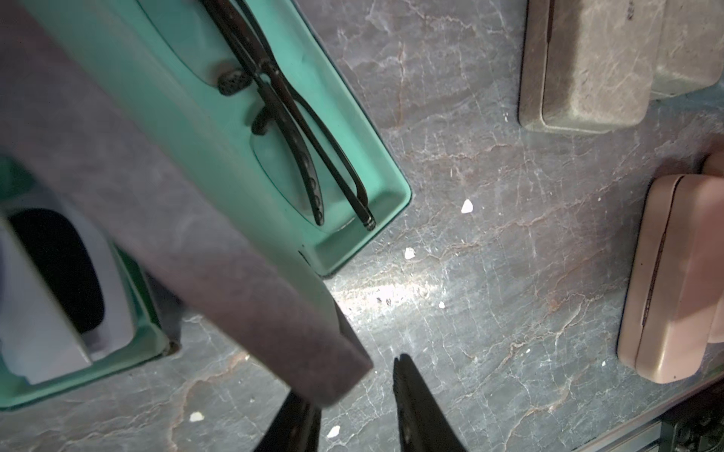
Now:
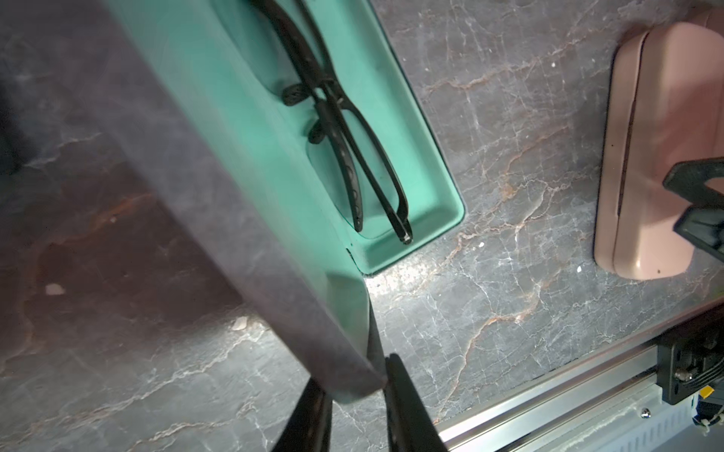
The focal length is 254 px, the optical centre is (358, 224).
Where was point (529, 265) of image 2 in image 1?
[564, 363]
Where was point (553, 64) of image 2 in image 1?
[599, 199]
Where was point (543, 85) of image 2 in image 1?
[589, 216]
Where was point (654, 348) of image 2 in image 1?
[658, 424]
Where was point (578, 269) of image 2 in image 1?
[603, 363]
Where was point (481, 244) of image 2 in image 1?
[528, 350]
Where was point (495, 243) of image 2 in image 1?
[539, 349]
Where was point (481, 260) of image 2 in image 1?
[526, 363]
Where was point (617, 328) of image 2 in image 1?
[630, 409]
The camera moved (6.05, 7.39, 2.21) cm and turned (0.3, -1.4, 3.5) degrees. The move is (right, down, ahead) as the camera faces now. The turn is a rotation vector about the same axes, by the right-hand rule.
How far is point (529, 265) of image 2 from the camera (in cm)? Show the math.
Same point in image 1: (564, 363)
Lens distortion: small, but non-square pixels can throw off triangulation
Estimated depth ≈ 19.2 cm
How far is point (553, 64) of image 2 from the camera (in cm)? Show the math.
Same point in image 1: (599, 199)
Lens distortion: small, but non-square pixels can throw off triangulation
Estimated depth ≈ 17.6 cm
